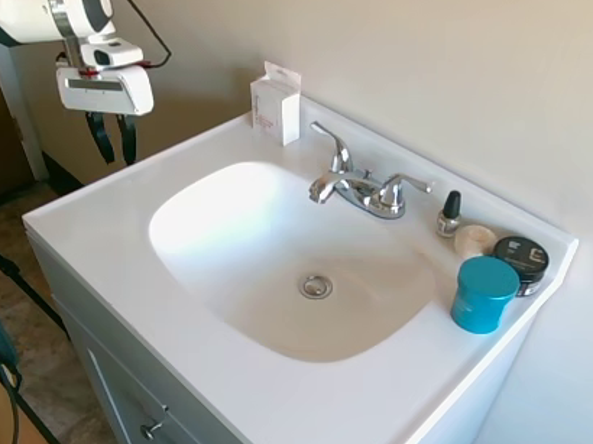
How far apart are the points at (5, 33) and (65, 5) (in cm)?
10.0
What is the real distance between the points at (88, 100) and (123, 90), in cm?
9.7
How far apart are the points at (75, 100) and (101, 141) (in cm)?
7.9
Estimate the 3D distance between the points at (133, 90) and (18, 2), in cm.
19.5
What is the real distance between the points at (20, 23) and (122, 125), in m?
0.219
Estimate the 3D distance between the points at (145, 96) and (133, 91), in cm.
2.4
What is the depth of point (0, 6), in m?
0.780
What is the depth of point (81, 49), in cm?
90.9
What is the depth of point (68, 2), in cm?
79.7
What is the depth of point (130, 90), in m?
0.919
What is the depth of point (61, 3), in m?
0.797
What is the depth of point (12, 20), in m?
0.797
